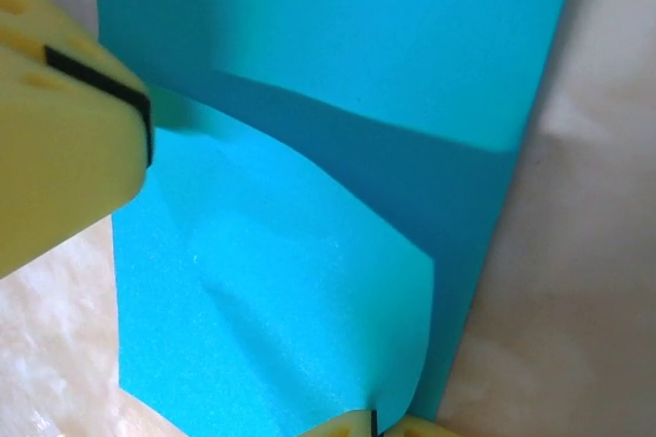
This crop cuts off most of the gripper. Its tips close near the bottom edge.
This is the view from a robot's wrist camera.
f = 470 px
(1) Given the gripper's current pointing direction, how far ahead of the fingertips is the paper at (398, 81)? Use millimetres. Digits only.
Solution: 6
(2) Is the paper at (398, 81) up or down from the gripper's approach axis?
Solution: up
